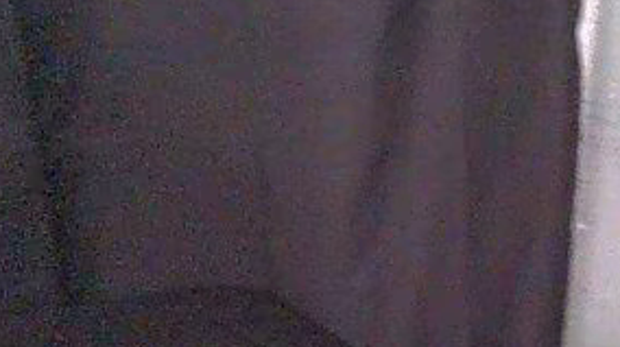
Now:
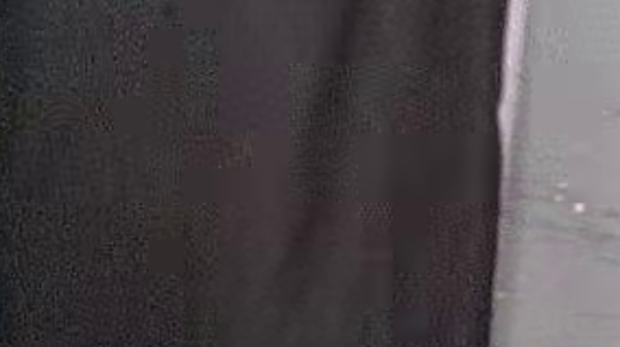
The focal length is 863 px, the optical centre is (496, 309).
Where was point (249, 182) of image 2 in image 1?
[321, 113]
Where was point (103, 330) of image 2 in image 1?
[182, 266]
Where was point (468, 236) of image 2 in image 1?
[545, 165]
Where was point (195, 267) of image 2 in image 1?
[269, 201]
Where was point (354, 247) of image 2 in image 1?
[429, 178]
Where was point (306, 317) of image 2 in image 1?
[381, 251]
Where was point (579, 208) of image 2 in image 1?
out of view
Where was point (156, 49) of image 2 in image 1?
out of view
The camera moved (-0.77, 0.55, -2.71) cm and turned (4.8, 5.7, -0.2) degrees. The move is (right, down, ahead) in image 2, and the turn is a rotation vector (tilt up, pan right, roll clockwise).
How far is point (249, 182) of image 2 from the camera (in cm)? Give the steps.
Same point in image 1: (321, 113)
Lens distortion: small
Without the rotation = (321, 113) rotated by (-4.8, -5.7, 0.2) degrees = (233, 183)
Parallax in x = 233 - 249 = -16 px
Pixels from centre = 233 - 496 = -263 px
Depth = (focal length * move right - pixels from centre * move ahead) / parallax = (863 * (-0.77) - (-263) * (-2.71)) / (-16) = (-664.51 - 712.73) / (-16) = -1377.24 / (-16) = 86.1 cm
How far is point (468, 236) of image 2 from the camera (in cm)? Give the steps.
Same point in image 1: (545, 165)
Lens distortion: small
Without the rotation = (545, 165) rotated by (-4.8, -5.7, 0.2) degrees = (459, 239)
Parallax in x = 459 - 468 = -9 px, too small to triangulate
Depth by eye ~ 90.3 cm
